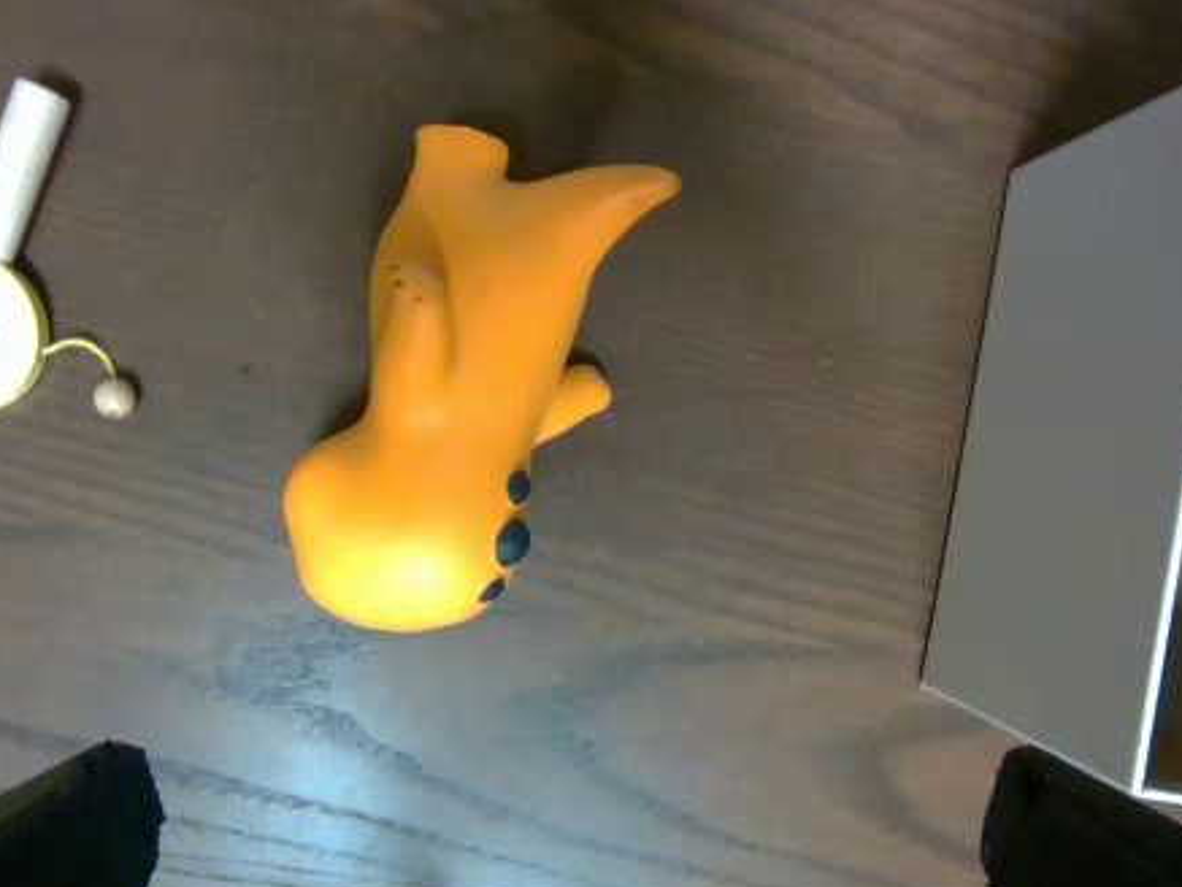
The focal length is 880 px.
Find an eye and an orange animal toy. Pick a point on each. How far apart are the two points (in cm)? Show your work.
Eye: pixel (512, 536), depth ≈ 23.5 cm
Orange animal toy: pixel (409, 485), depth ≈ 22.6 cm
Offset across the image ≈ 2.9 cm
Depth offset = 23.5 − 22.6 = 0.9 cm
Distance = √(offset across the image² + depth offset²) = √(2.9² + 0.9²) = 3.0 cm
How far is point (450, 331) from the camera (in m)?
0.217
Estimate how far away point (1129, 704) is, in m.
0.210
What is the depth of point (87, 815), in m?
0.085
